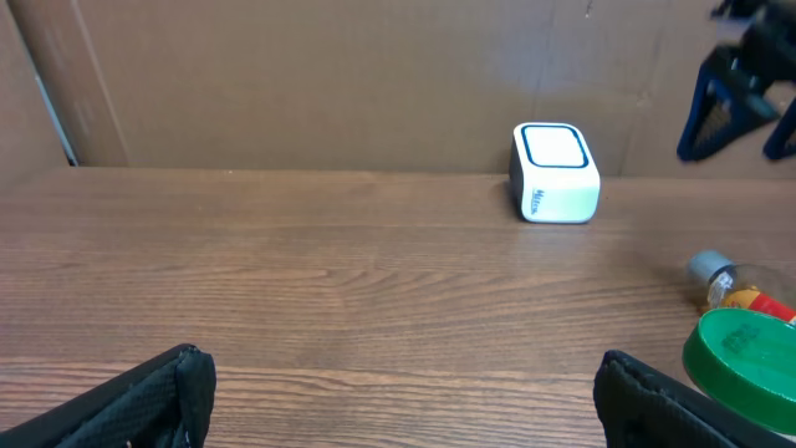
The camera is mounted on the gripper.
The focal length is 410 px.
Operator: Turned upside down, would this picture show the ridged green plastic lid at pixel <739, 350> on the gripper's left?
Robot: yes
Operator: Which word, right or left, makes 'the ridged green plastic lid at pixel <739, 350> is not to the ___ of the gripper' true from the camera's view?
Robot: left
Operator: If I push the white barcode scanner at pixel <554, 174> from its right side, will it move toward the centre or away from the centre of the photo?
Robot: toward the centre
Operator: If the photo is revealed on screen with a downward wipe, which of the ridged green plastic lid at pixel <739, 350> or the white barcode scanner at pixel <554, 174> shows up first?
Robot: the white barcode scanner
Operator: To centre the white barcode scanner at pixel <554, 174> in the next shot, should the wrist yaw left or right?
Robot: right
